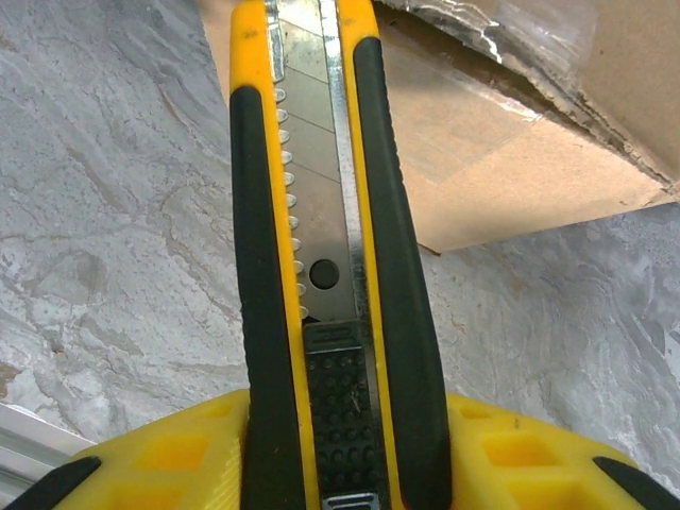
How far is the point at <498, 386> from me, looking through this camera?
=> 26 centimeters
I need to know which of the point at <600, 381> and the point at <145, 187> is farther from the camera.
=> The point at <600, 381>
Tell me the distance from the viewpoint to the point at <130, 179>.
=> 23 centimeters
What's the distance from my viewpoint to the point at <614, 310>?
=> 28 centimeters
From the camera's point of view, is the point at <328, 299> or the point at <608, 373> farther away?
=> The point at <608, 373>
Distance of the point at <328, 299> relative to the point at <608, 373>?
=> 28 centimeters
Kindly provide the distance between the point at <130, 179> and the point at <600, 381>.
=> 32 centimeters
